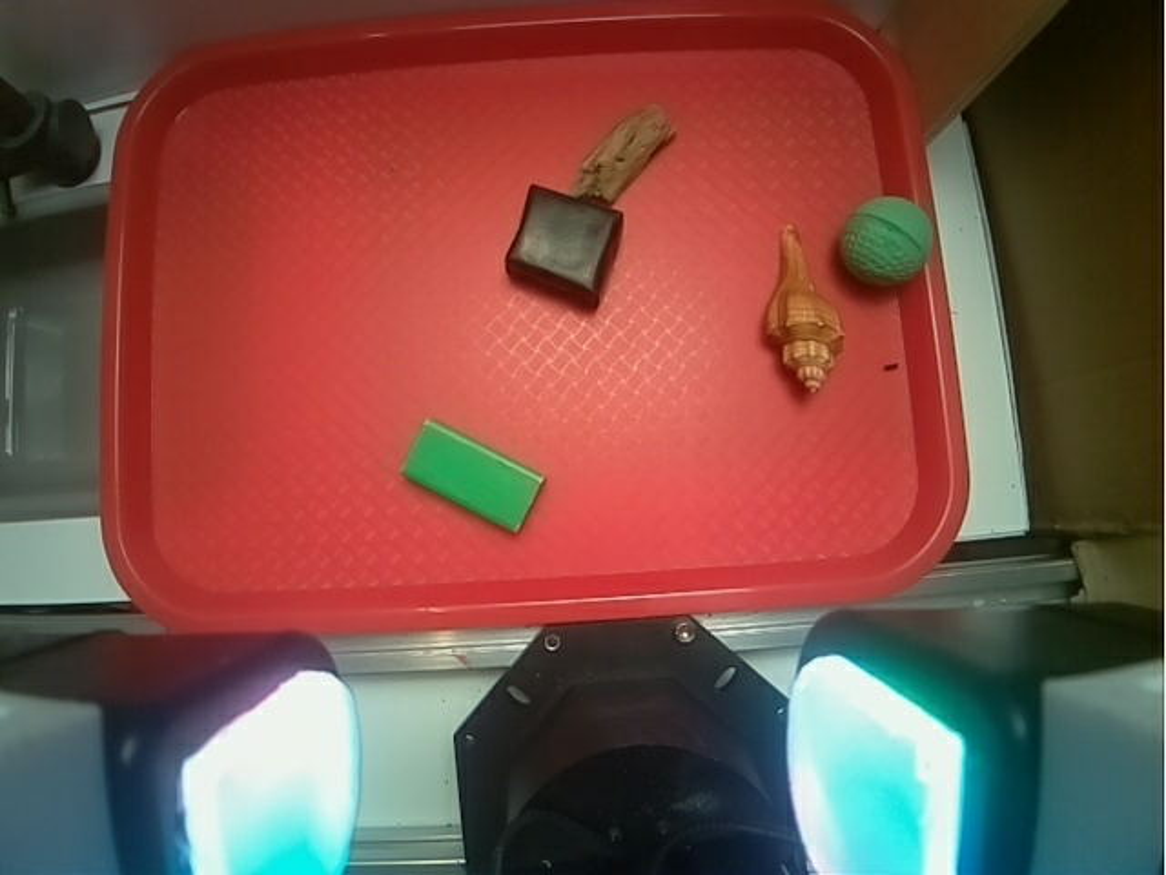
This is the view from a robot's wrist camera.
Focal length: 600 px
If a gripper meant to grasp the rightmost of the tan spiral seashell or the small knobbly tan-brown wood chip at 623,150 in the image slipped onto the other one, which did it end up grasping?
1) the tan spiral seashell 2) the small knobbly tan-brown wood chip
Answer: 2
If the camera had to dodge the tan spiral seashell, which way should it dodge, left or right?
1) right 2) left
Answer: 2
